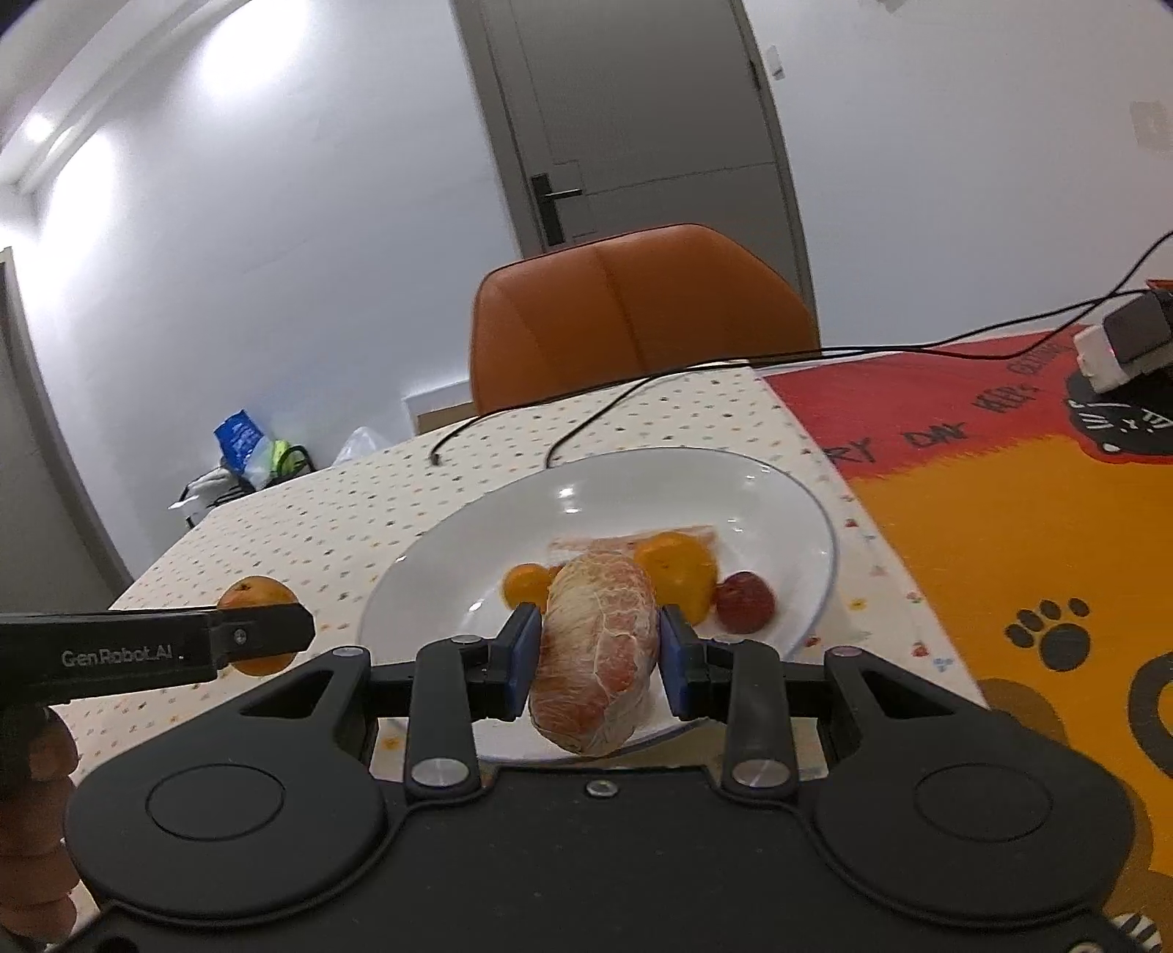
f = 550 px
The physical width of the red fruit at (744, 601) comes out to 2.4 cm.
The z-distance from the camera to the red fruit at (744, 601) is 20.2 cm.
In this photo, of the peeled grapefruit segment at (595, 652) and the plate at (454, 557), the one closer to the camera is the peeled grapefruit segment.
